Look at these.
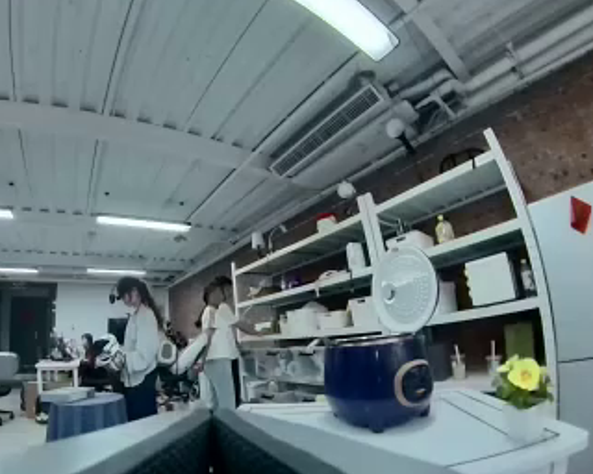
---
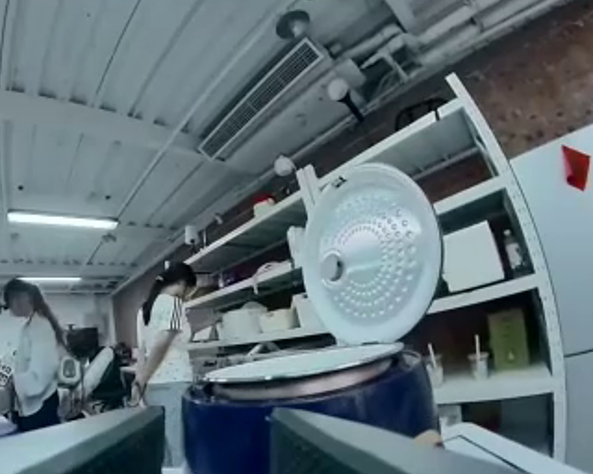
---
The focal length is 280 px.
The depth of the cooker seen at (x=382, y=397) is 0.20 m.
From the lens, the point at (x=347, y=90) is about 1.77 m away.
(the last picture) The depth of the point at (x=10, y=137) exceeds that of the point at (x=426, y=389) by 1.27 m.
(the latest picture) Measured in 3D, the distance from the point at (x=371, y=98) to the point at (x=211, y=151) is 1.34 m.
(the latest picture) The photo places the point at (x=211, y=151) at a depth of 2.32 m.
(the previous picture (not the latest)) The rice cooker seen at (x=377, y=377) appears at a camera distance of 0.61 m.
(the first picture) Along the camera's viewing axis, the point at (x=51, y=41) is 1.16 m out.
